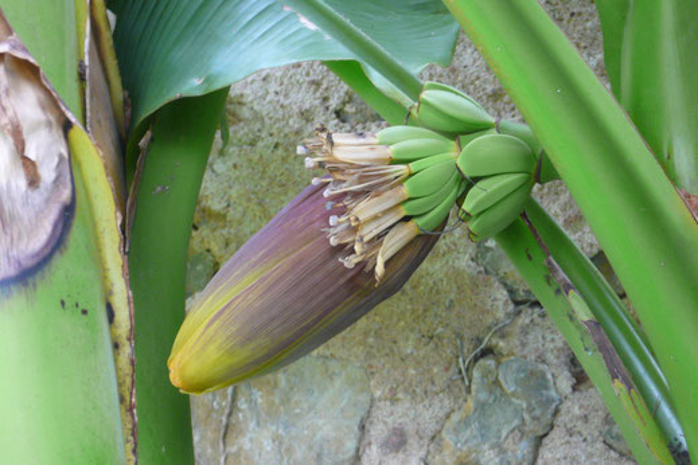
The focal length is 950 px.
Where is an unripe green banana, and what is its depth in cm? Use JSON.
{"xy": [451, 113], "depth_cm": 74.5}
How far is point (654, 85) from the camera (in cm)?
72.6
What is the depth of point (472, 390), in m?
1.06
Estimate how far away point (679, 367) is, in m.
0.60
